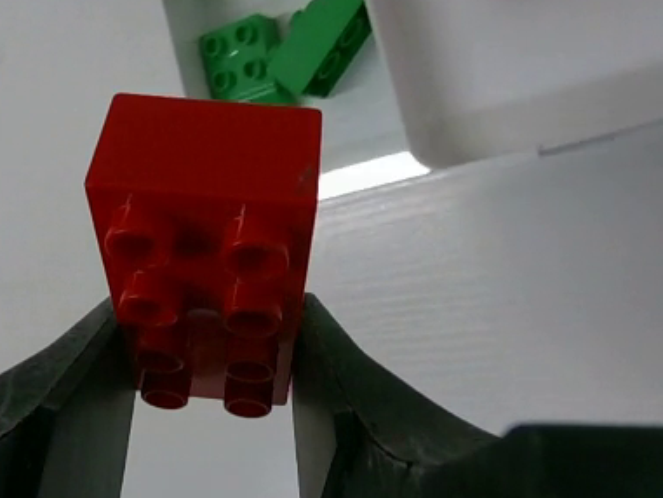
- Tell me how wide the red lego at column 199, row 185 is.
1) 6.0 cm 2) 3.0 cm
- 2) 3.0 cm
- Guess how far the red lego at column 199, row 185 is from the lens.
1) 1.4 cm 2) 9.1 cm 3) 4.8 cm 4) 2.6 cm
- 2) 9.1 cm
